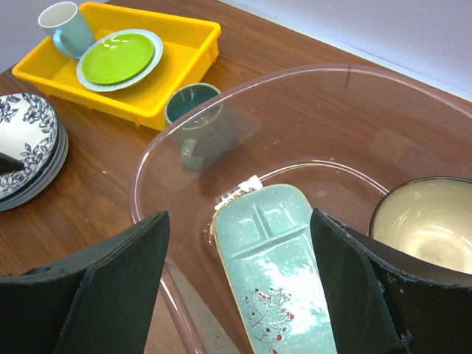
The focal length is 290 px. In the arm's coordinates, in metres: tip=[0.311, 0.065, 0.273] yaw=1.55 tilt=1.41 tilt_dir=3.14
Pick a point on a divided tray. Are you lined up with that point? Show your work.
Divided tray: at (276, 280)
Going straight down, the gripper lands at: (268, 294)
Error right in the picture ≈ 0.011 m
Error up in the picture ≈ 0.016 m
Picture right, in the arm's axes = (cos(yaw), sin(yaw)) = (cos(1.55), sin(1.55)) = (0.021, 1.000)
Picture up, in the arm's axes = (-sin(yaw), cos(yaw)) = (-1.000, 0.021)
Move = error right × picture right + error up × picture up = 0.011 × (0.021, 1.000) + 0.016 × (-1.000, 0.021) = (-0.016, 0.011) m
New position = tip + move = (0.311, 0.065) + (-0.016, 0.011) = (0.295, 0.076) m
Length of the move = √((-0.016)² + 0.011²) = 0.019 m
Lined up (within 0.02 m)? 0.019 < 0.02, so yes
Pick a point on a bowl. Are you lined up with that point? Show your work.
Bowl: at (432, 226)
Going straight down, the gripper lands at: (268, 294)
Error right in the picture ≈ 0.176 m
Error up in the picture ≈ 0.049 m
Picture right, in the arm's axes = (cos(yaw), sin(yaw)) = (cos(1.55), sin(1.55)) = (0.021, 1.000)
Picture up, in the arm's axes = (-sin(yaw), cos(yaw)) = (-1.000, 0.021)
Move = error right × picture right + error up × picture up = 0.176 × (0.021, 1.000) + 0.049 × (-1.000, 0.021) = (-0.045, 0.177) m
New position = tip + move = (0.311, 0.065) + (-0.045, 0.177) = (0.266, 0.242) m
Length of the move = √((-0.045)² + 0.177²) = 0.183 m
Lined up (within 0.02 m)? 0.183 ≥ 0.02, so no
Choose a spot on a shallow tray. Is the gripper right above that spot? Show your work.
Shallow tray: at (188, 74)
Going straight down, the gripper lands at: (268, 294)
Error right in the picture ≈ -0.119 m
Error up in the picture ≈ 0.359 m
Picture right, in the arm's axes = (cos(yaw), sin(yaw)) = (cos(1.55), sin(1.55)) = (0.021, 1.000)
Picture up, in the arm's axes = (-sin(yaw), cos(yaw)) = (-1.000, 0.021)
Move = error right × picture right + error up × picture up = -0.119 × (0.021, 1.000) + 0.359 × (-1.000, 0.021) = (-0.361, -0.111) m
New position = tip + move = (0.311, 0.065) + (-0.361, -0.111) = (-0.050, -0.046) m
Length of the move = √((-0.361)² + (-0.111)²) = 0.378 m
Lined up (within 0.02 m)? 0.378 ≥ 0.02, so no
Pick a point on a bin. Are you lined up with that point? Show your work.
Bin: at (310, 74)
Going straight down, the gripper lands at: (268, 294)
Error right in the picture ≈ 0.067 m
Error up in the picture ≈ 0.212 m
Picture right, in the arm's axes = (cos(yaw), sin(yaw)) = (cos(1.55), sin(1.55)) = (0.021, 1.000)
Picture up, in the arm's axes = (-sin(yaw), cos(yaw)) = (-1.000, 0.021)
Move = error right × picture right + error up × picture up = 0.067 × (0.021, 1.000) + 0.212 × (-1.000, 0.021) = (-0.211, 0.071) m
New position = tip + move = (0.311, 0.065) + (-0.211, 0.071) = (0.100, 0.136) m
Length of the move = √((-0.211)² + 0.071²) = 0.223 m
Lined up (within 0.02 m)? 0.223 ≥ 0.02, so no
